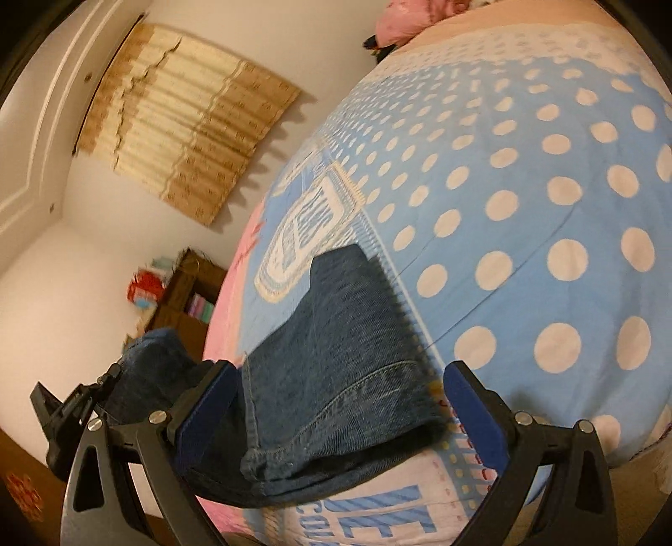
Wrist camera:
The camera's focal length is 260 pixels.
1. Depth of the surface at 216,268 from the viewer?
2.48 metres
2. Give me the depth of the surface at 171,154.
1.72 metres
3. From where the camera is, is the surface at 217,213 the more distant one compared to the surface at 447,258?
Yes
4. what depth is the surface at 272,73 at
1.51 metres
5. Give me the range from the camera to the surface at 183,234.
2.28 metres
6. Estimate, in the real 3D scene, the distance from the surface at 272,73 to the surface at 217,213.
1.39 metres
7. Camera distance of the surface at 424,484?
0.13 metres
